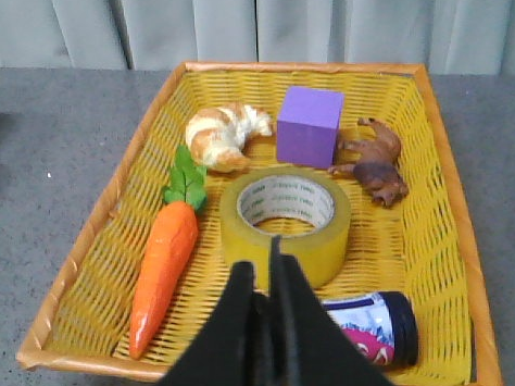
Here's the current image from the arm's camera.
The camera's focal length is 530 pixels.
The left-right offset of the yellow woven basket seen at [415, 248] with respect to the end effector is 128 millimeters right.
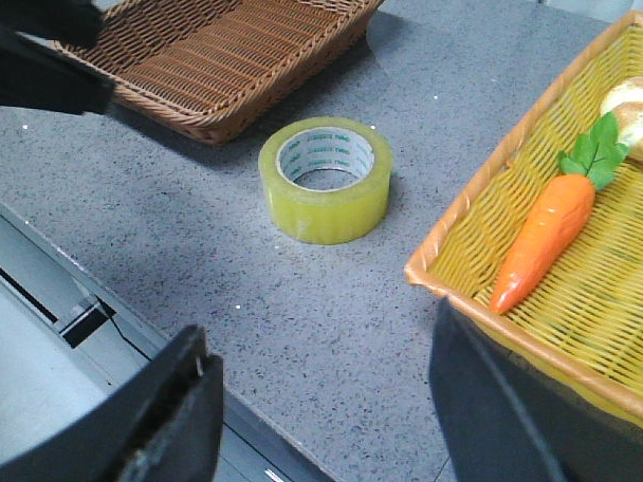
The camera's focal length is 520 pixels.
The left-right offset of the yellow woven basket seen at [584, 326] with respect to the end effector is 184 millimeters right.
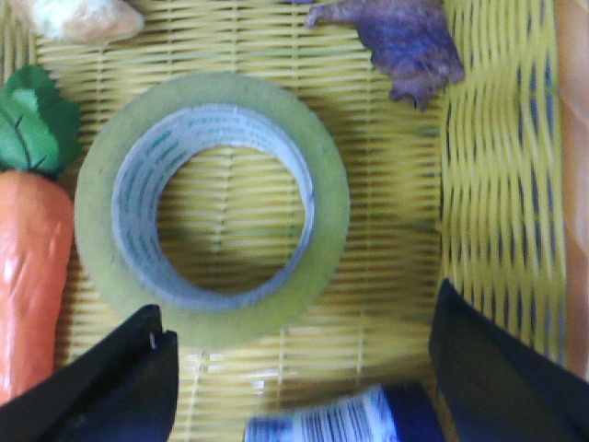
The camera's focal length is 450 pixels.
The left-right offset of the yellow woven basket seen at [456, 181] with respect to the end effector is 76 millimeters right.
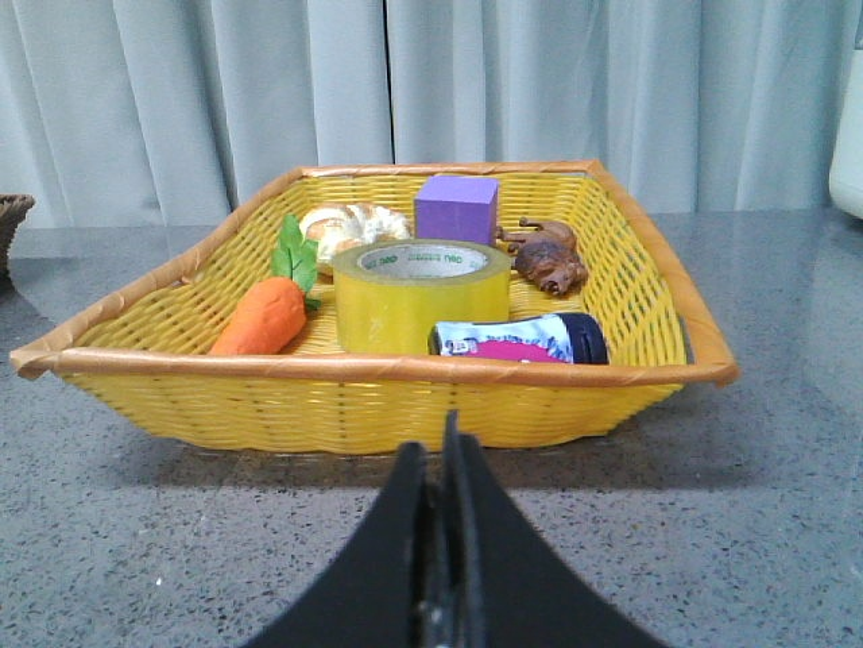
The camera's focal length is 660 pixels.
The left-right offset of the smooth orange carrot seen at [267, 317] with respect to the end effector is 99 millimeters left.
